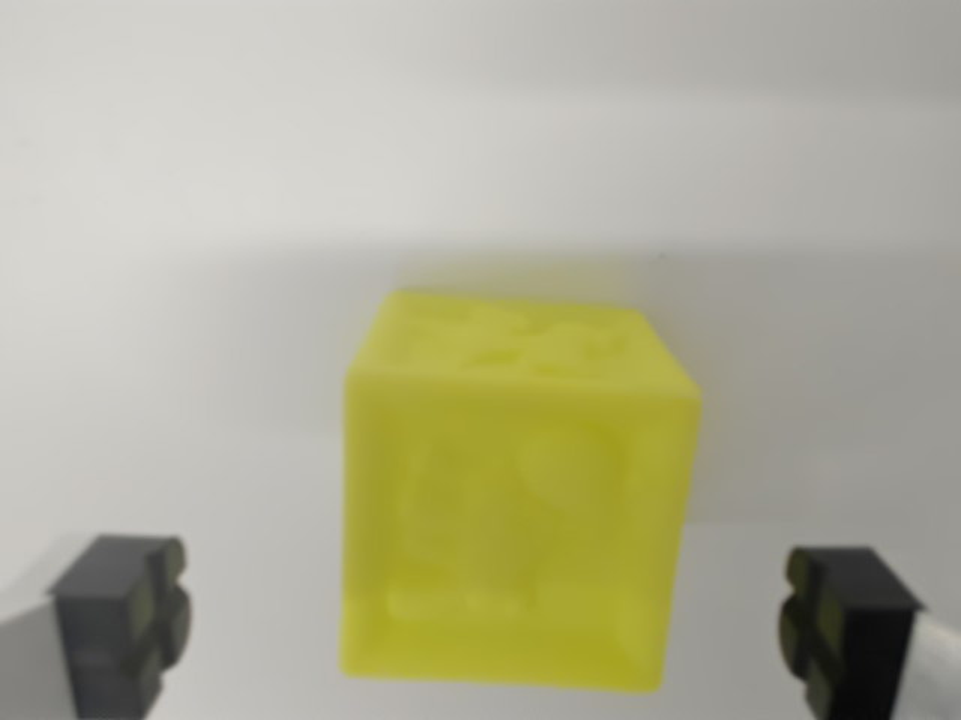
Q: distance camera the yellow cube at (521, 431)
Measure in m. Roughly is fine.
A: 0.12 m
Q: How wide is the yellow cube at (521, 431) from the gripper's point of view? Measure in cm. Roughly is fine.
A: 5 cm
